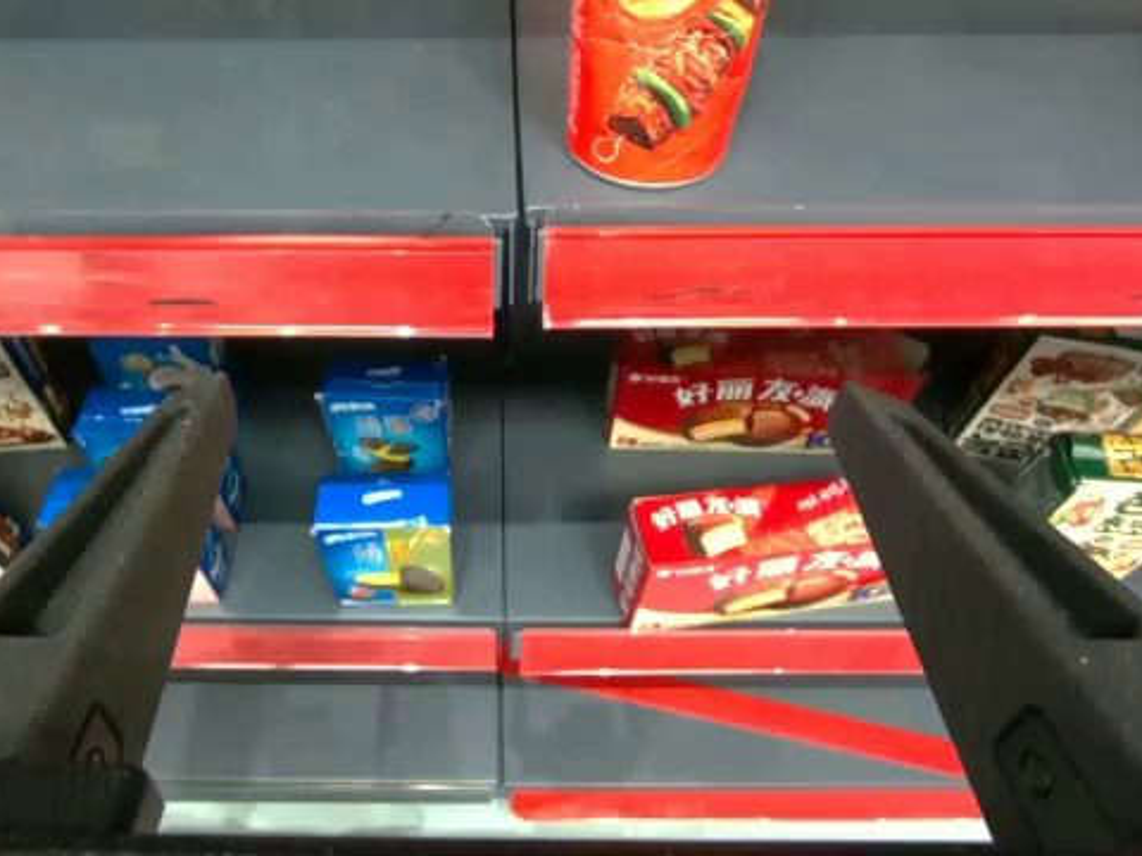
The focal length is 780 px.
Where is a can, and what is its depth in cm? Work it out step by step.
Location: (662, 51)
Opposite edges: (569, 89), (742, 95)
Span in pixels = √((742 − 569)² + (95 − 89)²) = 173 px
Physical span ≈ 6.5 cm
Depth = focal length × physical span / span in pixels = 780 × 6.5 / 173 = 29.3 cm
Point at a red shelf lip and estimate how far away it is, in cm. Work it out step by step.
Location: (403, 286)
Opposite edges: (110, 236), (110, 334)
Span in pixels = 334 − 236 = 98 px
Physical span ≈ 3.9 cm
Depth = focal length × physical span / span in pixels = 780 × 3.9 / 98 = 31.0 cm
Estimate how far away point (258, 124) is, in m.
0.341
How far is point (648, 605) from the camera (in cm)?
61.6
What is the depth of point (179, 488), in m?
0.101
